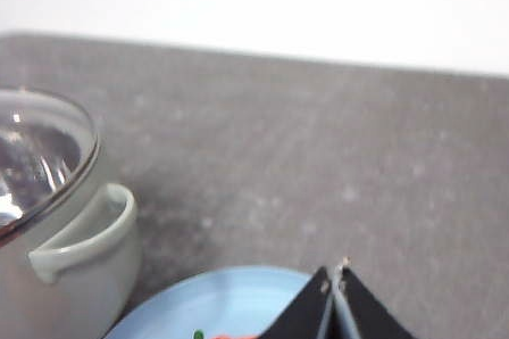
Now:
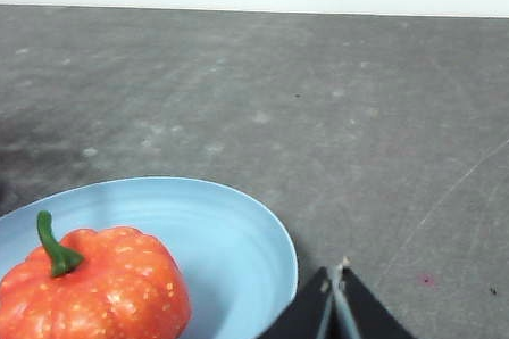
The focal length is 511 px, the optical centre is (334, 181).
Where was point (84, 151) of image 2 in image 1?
[201, 222]
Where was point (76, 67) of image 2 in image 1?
[187, 123]
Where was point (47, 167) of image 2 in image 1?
[172, 237]
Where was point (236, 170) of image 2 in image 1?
[329, 253]
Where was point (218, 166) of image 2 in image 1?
[313, 248]
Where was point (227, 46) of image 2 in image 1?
[317, 104]
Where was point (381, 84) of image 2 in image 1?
[459, 162]
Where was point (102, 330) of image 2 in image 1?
out of view
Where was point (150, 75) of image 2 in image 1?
[251, 137]
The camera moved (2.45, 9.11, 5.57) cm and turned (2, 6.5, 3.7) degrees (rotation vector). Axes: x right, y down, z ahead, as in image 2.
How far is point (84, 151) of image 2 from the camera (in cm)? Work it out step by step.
Same point in image 1: (201, 222)
Lens distortion: small
Without the rotation = (201, 222) rotated by (-2, -6.5, -3.7) degrees = (140, 253)
Shift in y = 253 - 151 = 102 px
Pixels from centre = 253 - 181 = 72 px
Depth = (focal length * move down - pixels from centre * move ahead) / shift = (511 * 9.11 - 72 * 5.57) / 102 = (4655.21 - 401.04) / 102 = 4254.17 / 102 = 41.7 cm
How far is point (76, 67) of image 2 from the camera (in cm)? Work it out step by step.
Same point in image 1: (187, 123)
Lens distortion: small
Without the rotation = (187, 123) rotated by (-2, -6.5, -3.7) degrees = (119, 151)
Shift in y = 151 - 67 = 84 px
Pixels from centre = 151 - 181 = -30 px
Depth = (focal length * move down - pixels from centre * move ahead) / shift = (511 * 9.11 - (-30) * 5.57) / 84 = (4655.21 - (-167.1)) / 84 = 4822.31 / 84 = 57.4 cm
